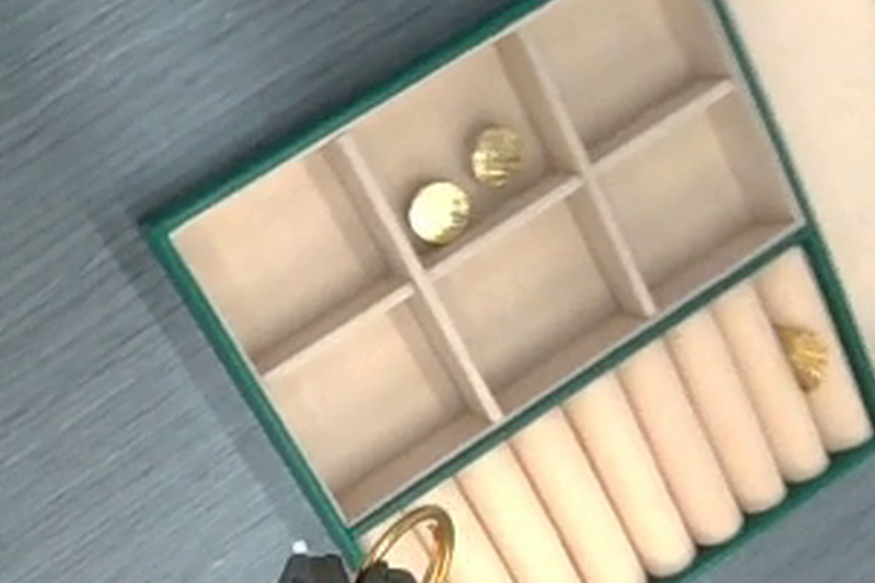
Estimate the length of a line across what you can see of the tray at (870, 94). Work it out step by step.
Physical span ≈ 15.4 cm
Edges: (518, 7), (813, 493)
Span in the image = √((813 - 518)² + (493 - 7)²) = 569 px
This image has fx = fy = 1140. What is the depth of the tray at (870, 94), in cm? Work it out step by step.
Distance = focal length × physical span / span in the image = 1140 × 15.4 / 569 = 30.9 cm
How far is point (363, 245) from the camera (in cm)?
28.3
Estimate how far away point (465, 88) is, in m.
0.28
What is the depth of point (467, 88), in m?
0.28
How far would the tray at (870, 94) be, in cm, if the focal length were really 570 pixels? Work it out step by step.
Distance = focal length × physical span / span in the image = 570 × 15.4 / 569 = 15.4 cm
